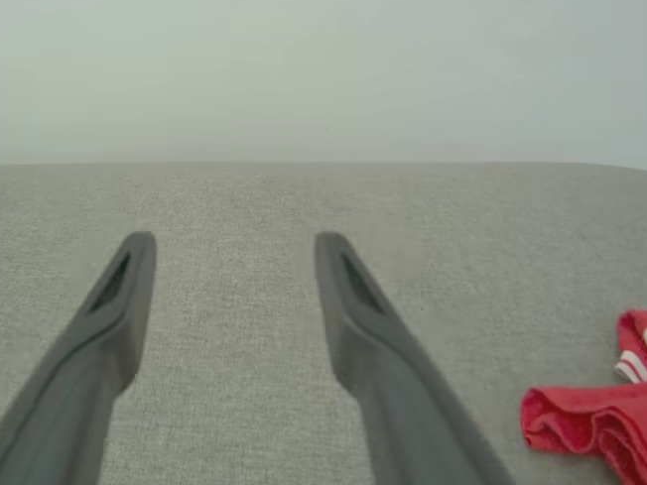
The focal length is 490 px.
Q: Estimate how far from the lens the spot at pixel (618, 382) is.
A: about 285 mm
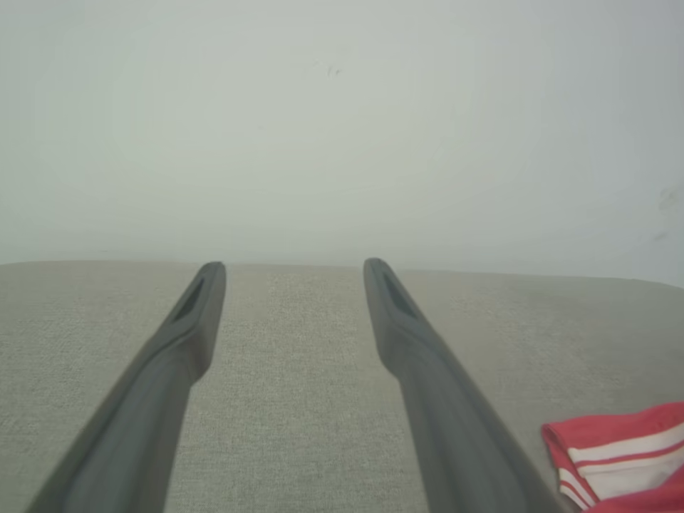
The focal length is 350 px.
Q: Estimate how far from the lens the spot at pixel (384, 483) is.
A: about 224 mm
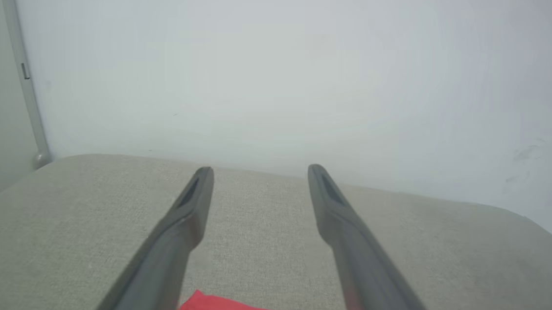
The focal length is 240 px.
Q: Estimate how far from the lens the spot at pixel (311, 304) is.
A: about 257 mm
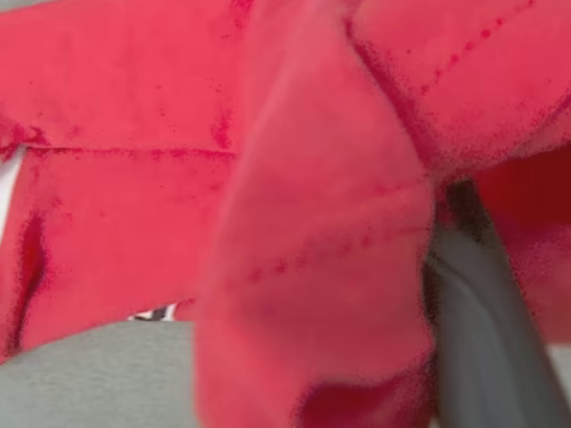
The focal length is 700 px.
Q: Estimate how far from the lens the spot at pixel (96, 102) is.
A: about 239 mm
